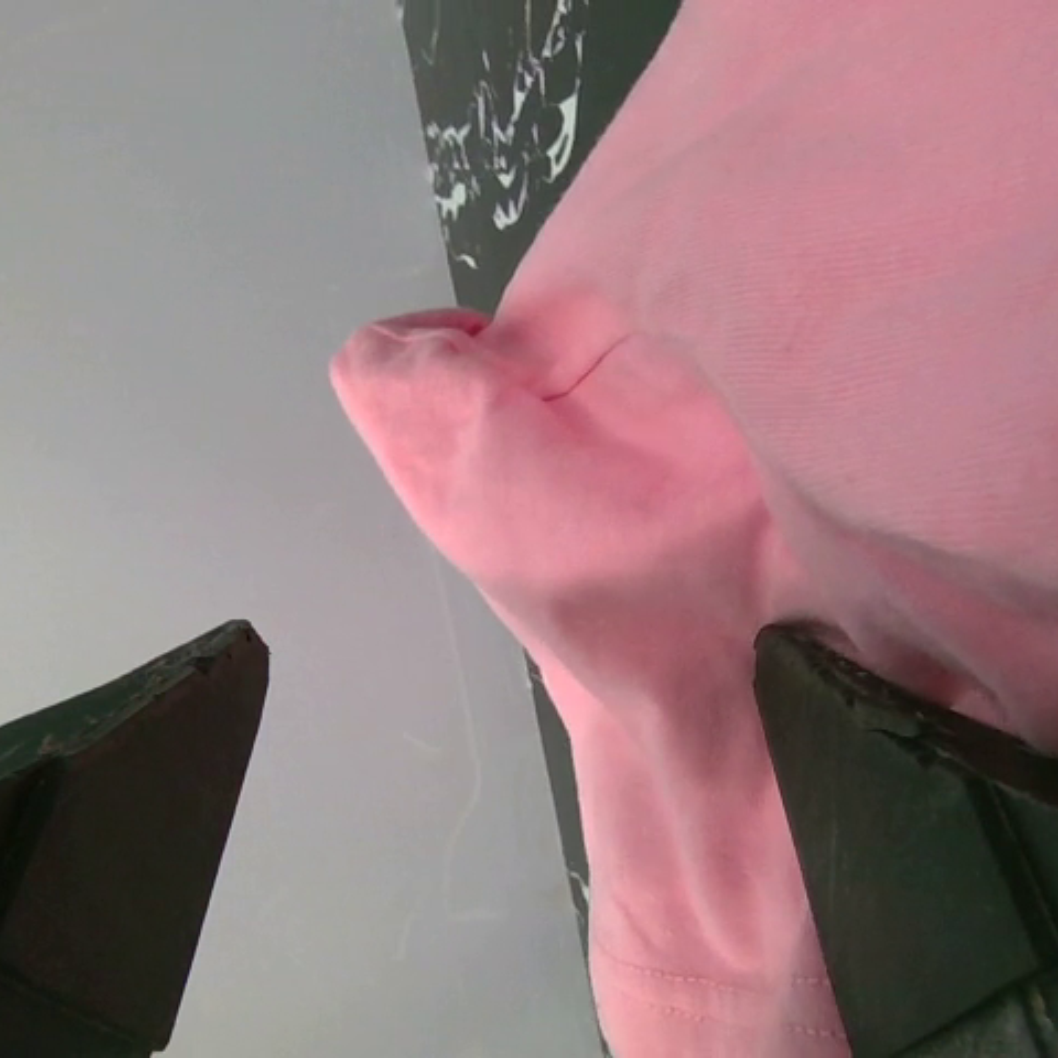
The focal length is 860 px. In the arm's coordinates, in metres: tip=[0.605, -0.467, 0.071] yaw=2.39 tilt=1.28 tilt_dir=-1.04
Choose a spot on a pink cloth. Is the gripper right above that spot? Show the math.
Pink cloth: at (854, 351)
Where the gripper would land: (542, 642)
Error right in the picture ~ 0.027 m
Error up in the picture ~ 0.061 m
Picture right, in the arm's axes = (cos(yaw), sin(yaw)) = (cos(2.39), sin(2.39)) = (-0.731, 0.683)
Picture up, in the arm's axes = (-sin(yaw), cos(yaw)) = (-0.683, -0.731)
Move = error right * picture right + error up * picture up = 0.027 * (-0.731, 0.683) + 0.061 * (-0.683, -0.731) = (-0.061, -0.026) m
Goal = tip + move = (0.605, -0.467) + (-0.061, -0.026) = (0.544, -0.493) m
Length of the move = sqrt((-0.061)**2 + (-0.026)**2) = 0.066 m
Lined up (within 0.02 m)? 0.066 >= 0.02, so no
